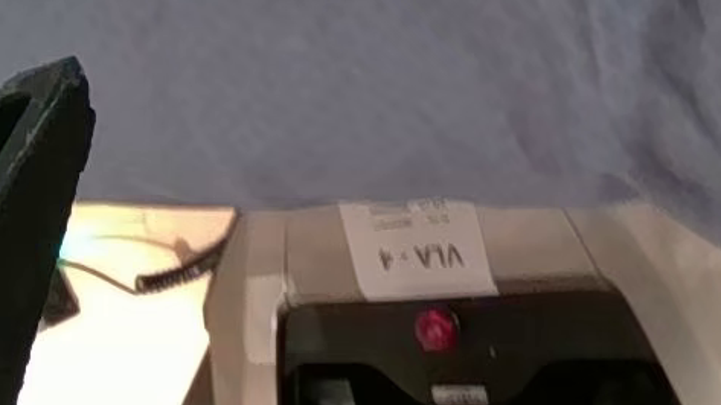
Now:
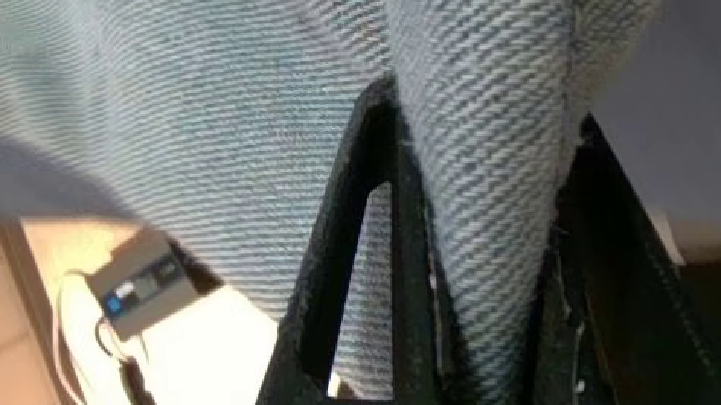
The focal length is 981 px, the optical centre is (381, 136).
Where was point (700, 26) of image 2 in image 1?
[467, 31]
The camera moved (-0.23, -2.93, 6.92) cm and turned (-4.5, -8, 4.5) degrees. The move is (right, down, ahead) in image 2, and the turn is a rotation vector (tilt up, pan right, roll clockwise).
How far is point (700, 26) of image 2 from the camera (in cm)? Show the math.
Same point in image 1: (467, 31)
Lens distortion: small
With the camera's turn undone = (467, 31) rotated by (4.5, 8, -4.5) degrees = (598, -63)
Disparity in x = 598 - 700 = -102 px
Pixels from centre = 598 - 381 = 217 px
Depth = (focal length × move right - pixels from centre × move ahead) / disparity = (981 × (-0.23) - 217 × 6.92) / (-102) = (-225.63 - 1501.64) / (-102) = -1727.27 / (-102) = 16.9 cm
